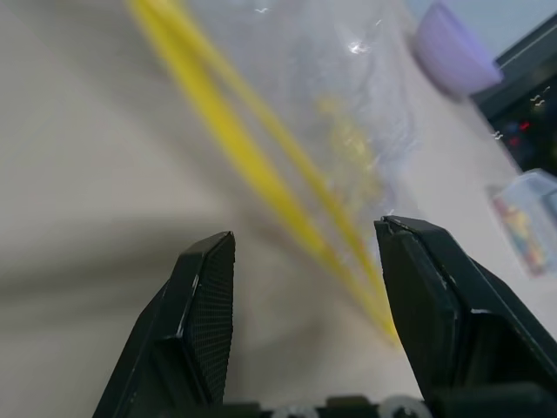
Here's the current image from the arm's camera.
> Verify: the spot at pixel (525, 206) has smaller depth from the camera than the spot at pixel (66, 247). (Y/N)
N.
> Verify: the spot at pixel (262, 313) has smaller depth from the camera than the spot at pixel (430, 60). (Y/N)
Y.
> Verify: the spot at pixel (548, 266) has smaller depth from the camera than the spot at pixel (440, 16). (Y/N)
Y.
> How far is the spot at pixel (546, 235) from where the picture was taken? Measure in inches.
13.2
> Give an estimate of the distance between the spot at pixel (262, 313) and the spot at pixel (548, 266). Measure in inches.
12.8
